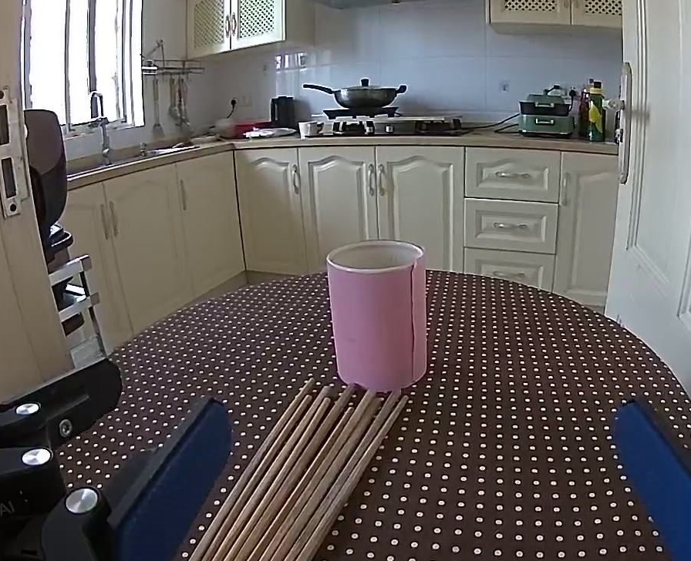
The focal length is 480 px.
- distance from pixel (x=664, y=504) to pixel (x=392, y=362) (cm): 29.2
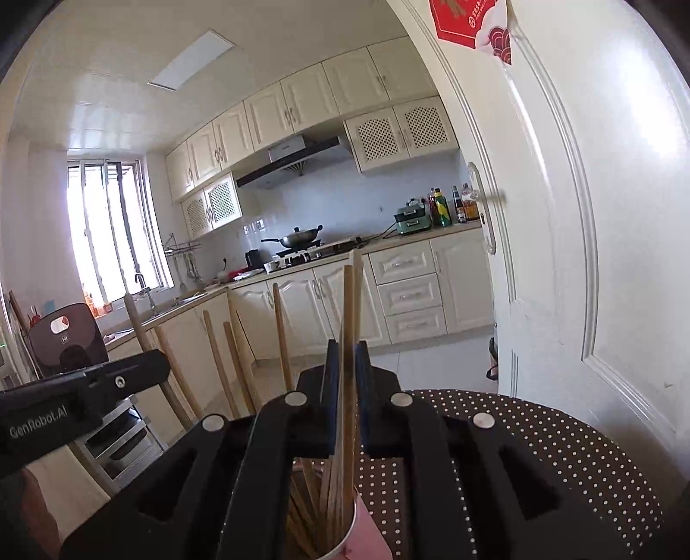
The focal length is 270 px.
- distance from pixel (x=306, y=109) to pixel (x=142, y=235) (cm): 176.9
